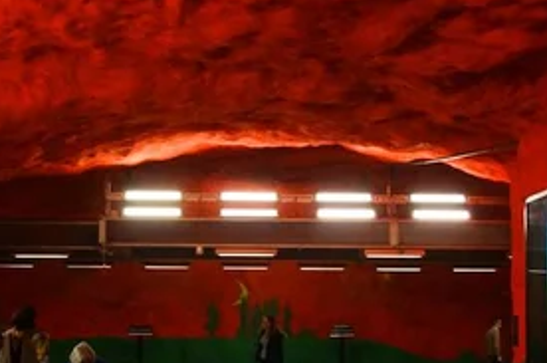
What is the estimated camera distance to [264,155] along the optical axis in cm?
2139

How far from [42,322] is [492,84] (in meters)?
16.4

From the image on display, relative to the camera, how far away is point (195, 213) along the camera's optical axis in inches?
817

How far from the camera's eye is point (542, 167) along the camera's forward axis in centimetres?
1326

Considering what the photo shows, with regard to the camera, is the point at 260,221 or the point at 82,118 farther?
the point at 260,221

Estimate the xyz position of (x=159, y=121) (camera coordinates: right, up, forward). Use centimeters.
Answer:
(-185, 96, 1597)

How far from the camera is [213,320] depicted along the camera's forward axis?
25511 mm

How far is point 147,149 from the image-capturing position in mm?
18386

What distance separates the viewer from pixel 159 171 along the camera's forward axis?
21.5 meters

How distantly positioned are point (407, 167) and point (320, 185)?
6.36ft

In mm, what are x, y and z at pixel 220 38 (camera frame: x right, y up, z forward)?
(-625, 1692, 11736)

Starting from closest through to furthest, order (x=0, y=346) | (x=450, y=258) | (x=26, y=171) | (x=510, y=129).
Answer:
(x=0, y=346) → (x=510, y=129) → (x=26, y=171) → (x=450, y=258)

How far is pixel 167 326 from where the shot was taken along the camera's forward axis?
2554 centimetres

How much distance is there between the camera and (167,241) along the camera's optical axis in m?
20.5

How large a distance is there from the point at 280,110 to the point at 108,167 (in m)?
6.79

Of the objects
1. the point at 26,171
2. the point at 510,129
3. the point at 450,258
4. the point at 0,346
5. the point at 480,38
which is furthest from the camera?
the point at 450,258

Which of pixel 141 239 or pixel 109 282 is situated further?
pixel 109 282

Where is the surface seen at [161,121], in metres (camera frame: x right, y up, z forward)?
(-1.82, 0.96, 15.97)

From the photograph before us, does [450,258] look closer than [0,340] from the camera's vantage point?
No

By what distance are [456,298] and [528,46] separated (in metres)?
15.6

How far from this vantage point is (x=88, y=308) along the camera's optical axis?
25.5m

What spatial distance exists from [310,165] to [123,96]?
819 cm

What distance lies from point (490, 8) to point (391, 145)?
613 cm
